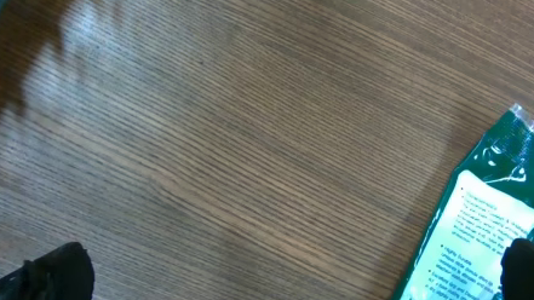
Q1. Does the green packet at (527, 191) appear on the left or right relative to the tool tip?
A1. Right

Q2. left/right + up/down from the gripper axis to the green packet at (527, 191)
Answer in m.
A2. 0.134 m right, then 0.063 m down

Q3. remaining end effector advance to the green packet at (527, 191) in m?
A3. 0.118 m

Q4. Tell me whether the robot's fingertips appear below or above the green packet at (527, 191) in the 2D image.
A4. Below

